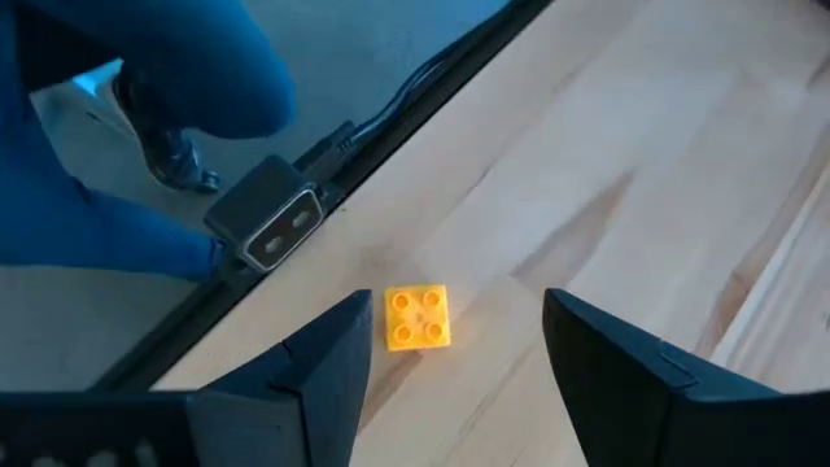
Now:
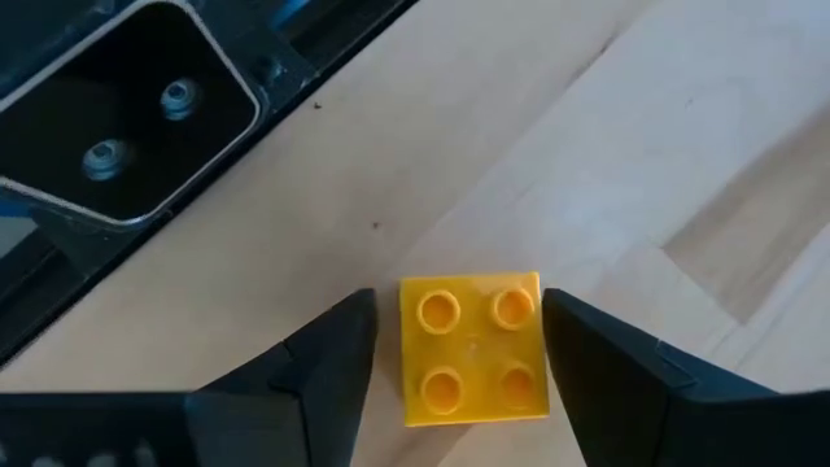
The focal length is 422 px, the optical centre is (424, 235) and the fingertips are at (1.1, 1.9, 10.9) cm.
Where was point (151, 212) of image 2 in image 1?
[274, 265]
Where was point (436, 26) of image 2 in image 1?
[401, 167]
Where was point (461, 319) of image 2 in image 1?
[411, 304]
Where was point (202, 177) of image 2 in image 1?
[294, 248]
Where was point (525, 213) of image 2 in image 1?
[443, 258]
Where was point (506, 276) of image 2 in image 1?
[429, 286]
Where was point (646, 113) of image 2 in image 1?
[503, 207]
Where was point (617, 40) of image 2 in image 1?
[492, 169]
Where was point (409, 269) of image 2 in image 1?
[390, 285]
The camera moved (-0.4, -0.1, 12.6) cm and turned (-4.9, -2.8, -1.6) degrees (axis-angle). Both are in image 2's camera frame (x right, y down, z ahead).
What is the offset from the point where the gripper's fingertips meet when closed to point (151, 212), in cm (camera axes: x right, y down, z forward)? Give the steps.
Same point in image 1: (274, 265)
Lens distortion: small
Corrected for the turn = (274, 265) rotated by (4.9, 2.8, 1.6) degrees = (297, 225)
Parallax in x = 297 - 151 = 146 px
Pixels from centre = 297 - 424 = -127 px
Depth = (focal length * move right - pixels from centre * move ahead) / parallax = (422 * (-0.4) - (-127) * 12.6) / 146 = (-168.8 - (-1600.2)) / 146 = 1431.4 / 146 = 9.8 cm
Right of the camera = (x - centre x) * depth / focal length = (151 - 424) * 9.8 / 422 = -6.3 cm
Down from the camera = (y - centre y) * depth / focal length = (212 - 235) * 9.8 / 422 = -0.5 cm
From the fingertips = (right, down, depth) - fingertips = (-6.3, -0.5, 9.8) - (1.1, 1.9, 10.9) = (-7.4, -2.4, -1.1) cm
Between the fingers? no
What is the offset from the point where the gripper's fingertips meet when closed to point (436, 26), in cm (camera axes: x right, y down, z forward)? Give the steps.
Same point in image 1: (401, 167)
Lens distortion: small
Corrected for the turn = (401, 167) rotated by (4.9, 2.8, 1.6) degrees = (424, 129)
Parallax in y = 129 - 26 = 103 px
Pixels from centre = 129 - 235 = -106 px
Depth = (focal length * move down - pixels from centre * move ahead) / parallax = (422 * (-0.1) - (-106) * 12.6) / 103 = (-42.2 - (-1335.6)) / 103 = 1293.4 / 103 = 12.6 cm
Right of the camera = (x - centre x) * depth / focal length = (436 - 424) * 12.6 / 422 = 0.4 cm
Down from the camera = (y - centre y) * depth / focal length = (26 - 235) * 12.6 / 422 = -6.2 cm
From the fingertips = (right, down, depth) - fingertips = (0.4, -6.2, 12.6) - (1.1, 1.9, 10.9) = (-0.7, -8.1, 1.7) cm
Between the fingers? no
